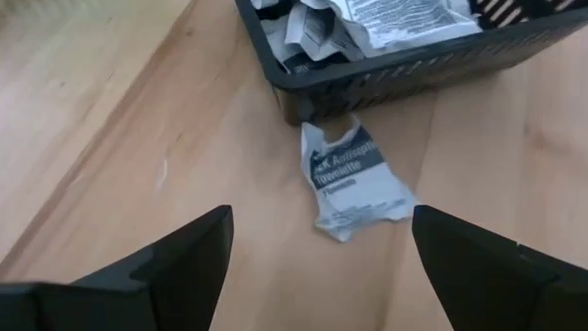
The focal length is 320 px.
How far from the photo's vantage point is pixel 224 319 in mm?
114

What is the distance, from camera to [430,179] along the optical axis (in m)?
0.14

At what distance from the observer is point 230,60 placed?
15.6 cm

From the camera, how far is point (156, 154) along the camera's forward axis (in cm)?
13.5

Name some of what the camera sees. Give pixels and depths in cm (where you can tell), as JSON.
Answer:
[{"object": "black basket", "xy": [394, 79]}, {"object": "white-and-blue sachet", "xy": [355, 178], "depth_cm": 13.3}]

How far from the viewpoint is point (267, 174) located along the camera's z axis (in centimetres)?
13.6

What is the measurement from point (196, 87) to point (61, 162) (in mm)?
63

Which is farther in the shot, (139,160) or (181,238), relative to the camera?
(139,160)

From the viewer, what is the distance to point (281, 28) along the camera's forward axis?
0.490 feet

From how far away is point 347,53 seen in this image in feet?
0.46

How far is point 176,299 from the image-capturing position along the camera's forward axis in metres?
0.07

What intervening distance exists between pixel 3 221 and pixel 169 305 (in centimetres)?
10.0

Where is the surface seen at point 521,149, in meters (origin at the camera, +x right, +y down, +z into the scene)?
(0.113, -0.008, 0.155)

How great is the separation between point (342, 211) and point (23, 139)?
5.29 inches

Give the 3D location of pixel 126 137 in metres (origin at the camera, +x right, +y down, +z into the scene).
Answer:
(-0.071, -0.012, 0.136)

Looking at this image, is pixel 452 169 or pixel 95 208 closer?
pixel 95 208

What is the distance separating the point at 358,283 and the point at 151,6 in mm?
167

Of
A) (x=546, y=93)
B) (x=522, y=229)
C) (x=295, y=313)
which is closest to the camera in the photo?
(x=295, y=313)
